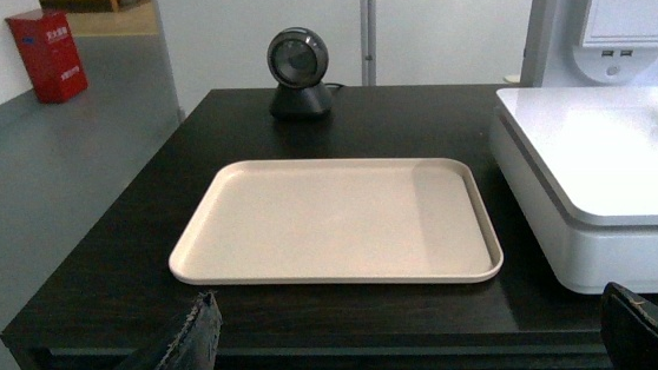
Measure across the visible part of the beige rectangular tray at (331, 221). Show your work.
Real size ≈ 30.4 cm
Endpoints: (188, 222), (488, 220)
Apparent size = sqrt((488 - 188)^2 + (222 - 220)^2) = 300 px
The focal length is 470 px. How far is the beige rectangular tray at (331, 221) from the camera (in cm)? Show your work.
Depth = focal length * real size / apparent size = 470 * 30.4 / 300 = 47.6 cm
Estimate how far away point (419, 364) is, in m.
0.367
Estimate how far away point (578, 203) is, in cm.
35.6
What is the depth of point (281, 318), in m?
0.384
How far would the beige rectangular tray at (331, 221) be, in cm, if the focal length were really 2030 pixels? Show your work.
Depth = focal length * real size / apparent size = 2030 * 30.4 / 300 = 205.7 cm
